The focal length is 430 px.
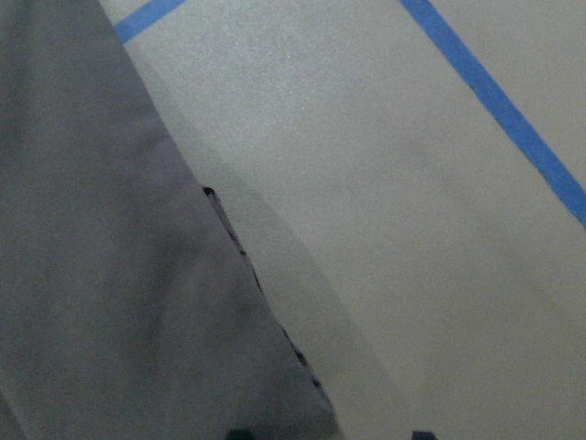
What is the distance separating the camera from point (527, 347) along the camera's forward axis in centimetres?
16.2

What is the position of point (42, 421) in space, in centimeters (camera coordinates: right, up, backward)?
(-10.0, -8.0, -17.0)

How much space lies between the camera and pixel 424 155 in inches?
6.87

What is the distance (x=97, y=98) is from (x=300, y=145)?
8.9 centimetres

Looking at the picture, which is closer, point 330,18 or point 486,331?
point 486,331

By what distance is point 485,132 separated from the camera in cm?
17.4

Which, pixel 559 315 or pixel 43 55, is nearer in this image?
pixel 559 315

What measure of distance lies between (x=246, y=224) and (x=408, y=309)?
73mm

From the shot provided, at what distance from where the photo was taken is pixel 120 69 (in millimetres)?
185

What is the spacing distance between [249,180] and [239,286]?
44mm

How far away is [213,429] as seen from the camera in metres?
0.160

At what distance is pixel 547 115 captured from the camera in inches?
6.78

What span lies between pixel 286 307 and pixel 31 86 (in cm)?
14.6

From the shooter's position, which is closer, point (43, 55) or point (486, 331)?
point (486, 331)

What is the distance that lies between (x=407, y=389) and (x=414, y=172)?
8.5cm

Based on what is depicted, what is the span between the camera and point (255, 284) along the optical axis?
166 millimetres

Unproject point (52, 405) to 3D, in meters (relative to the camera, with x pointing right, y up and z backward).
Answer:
(-0.096, -0.074, -0.170)

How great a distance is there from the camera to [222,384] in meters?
0.162

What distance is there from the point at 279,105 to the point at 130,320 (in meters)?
0.107

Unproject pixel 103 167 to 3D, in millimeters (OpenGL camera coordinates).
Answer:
(-78, 22, -177)

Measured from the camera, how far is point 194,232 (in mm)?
169
